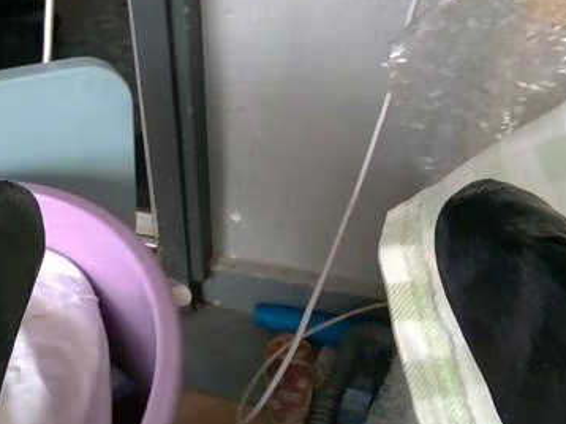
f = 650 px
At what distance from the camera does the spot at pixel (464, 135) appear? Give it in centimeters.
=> approximately 27.8 cm
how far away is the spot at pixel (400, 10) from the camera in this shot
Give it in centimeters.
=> approximately 82.0 cm
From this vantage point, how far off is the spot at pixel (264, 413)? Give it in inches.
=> approximately 40.0 in
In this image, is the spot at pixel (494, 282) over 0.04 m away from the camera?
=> yes
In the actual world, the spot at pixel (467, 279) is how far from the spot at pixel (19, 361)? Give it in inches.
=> approximately 13.3 in
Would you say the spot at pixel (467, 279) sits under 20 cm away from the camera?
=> yes
